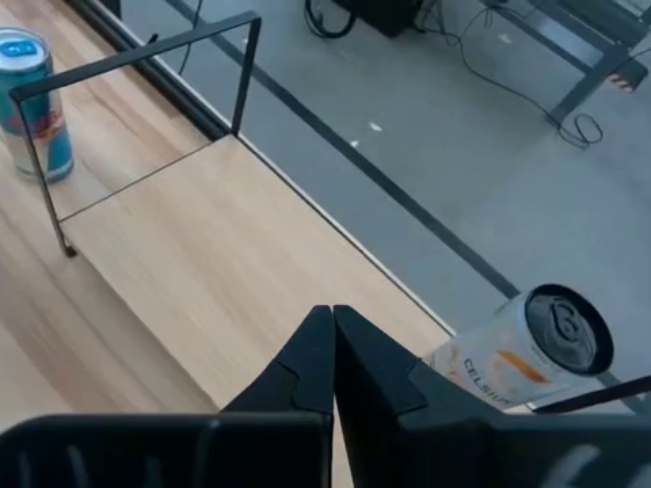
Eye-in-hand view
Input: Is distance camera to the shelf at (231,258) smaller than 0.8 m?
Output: Yes
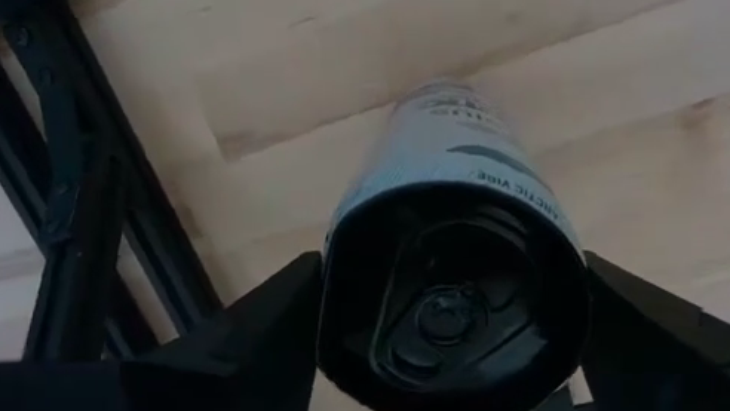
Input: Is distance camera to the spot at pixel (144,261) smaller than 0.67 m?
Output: Yes
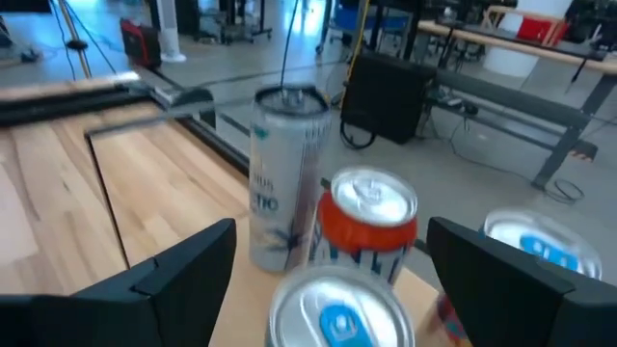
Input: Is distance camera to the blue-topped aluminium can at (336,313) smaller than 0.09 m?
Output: No
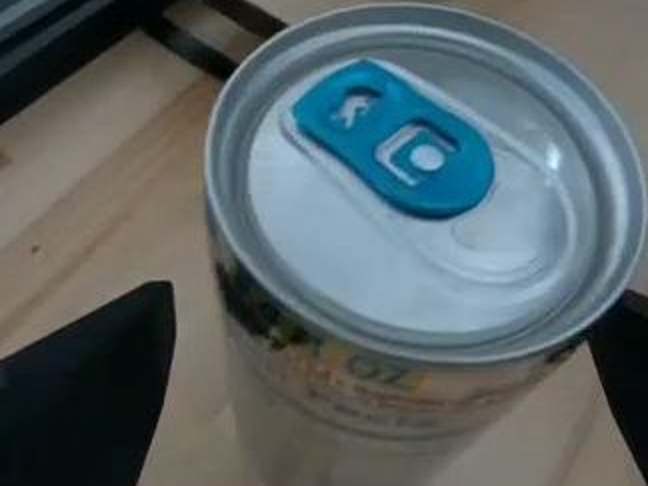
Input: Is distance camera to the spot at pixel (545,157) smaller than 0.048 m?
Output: No
